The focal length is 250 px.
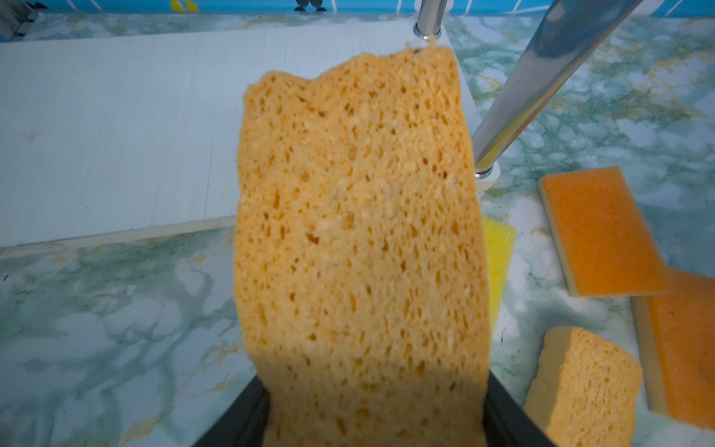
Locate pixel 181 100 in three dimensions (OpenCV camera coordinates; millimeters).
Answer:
(-171, -88, 221)

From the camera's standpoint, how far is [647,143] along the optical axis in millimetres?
315

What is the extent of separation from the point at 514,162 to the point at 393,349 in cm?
29.3

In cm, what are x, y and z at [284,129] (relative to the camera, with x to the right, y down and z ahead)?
(-2.4, -2.0, 6.9)

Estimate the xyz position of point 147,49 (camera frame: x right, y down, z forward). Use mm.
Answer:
(-220, -142, 242)

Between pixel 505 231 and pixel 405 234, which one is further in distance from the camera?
pixel 505 231

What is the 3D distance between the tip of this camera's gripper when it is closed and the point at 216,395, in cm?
18.0

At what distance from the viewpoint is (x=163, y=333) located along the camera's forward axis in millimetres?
209

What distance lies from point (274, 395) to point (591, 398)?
233mm

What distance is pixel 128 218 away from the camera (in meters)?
0.177

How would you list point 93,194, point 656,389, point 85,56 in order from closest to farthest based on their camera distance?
point 93,194, point 656,389, point 85,56

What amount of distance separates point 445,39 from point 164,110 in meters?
0.279

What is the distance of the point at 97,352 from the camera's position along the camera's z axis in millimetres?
202

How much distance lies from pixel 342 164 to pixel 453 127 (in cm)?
3.2

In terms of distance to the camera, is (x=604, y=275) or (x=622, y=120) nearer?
(x=604, y=275)

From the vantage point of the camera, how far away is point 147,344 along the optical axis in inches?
8.08

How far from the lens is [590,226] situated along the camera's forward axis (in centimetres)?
23.6

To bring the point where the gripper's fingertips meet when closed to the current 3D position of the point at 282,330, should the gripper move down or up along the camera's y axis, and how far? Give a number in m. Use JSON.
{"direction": "up", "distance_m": 0.022}

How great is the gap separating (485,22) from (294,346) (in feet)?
1.605

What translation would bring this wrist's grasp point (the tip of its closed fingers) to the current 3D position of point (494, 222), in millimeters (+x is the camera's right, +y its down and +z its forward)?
(116, -37, 145)

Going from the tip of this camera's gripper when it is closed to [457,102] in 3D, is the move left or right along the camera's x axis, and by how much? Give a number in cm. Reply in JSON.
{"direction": "right", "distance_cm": 2.4}

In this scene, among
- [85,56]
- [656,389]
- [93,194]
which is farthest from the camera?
[85,56]

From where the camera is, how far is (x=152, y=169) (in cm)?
19.3

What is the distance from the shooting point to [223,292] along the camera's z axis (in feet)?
0.732

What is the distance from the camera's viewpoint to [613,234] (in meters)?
0.229

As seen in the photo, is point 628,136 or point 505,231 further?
point 628,136

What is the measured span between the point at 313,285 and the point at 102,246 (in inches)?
11.50
